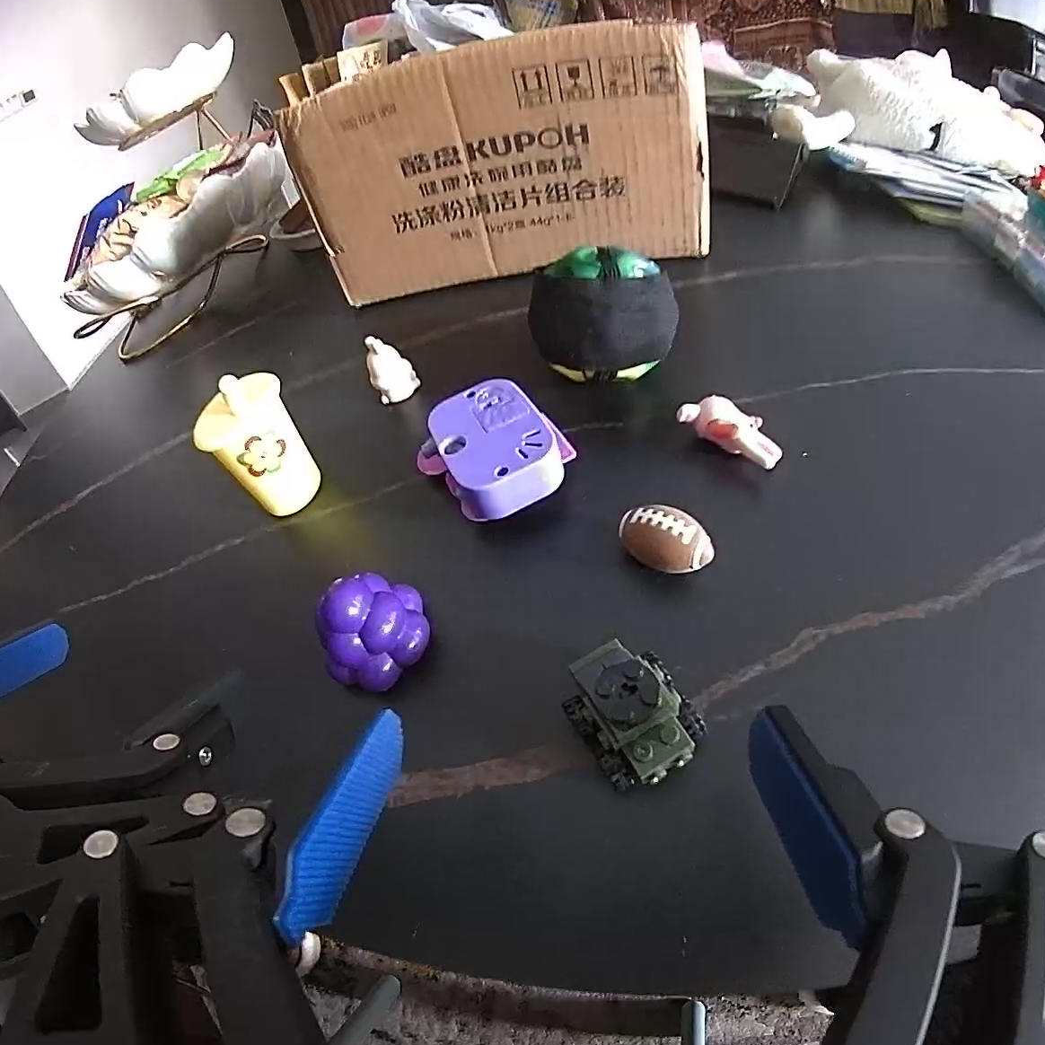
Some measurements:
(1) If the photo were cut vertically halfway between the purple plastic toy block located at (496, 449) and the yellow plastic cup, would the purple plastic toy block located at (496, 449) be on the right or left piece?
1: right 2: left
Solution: 1
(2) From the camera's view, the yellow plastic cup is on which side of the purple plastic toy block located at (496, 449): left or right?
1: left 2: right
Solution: 1
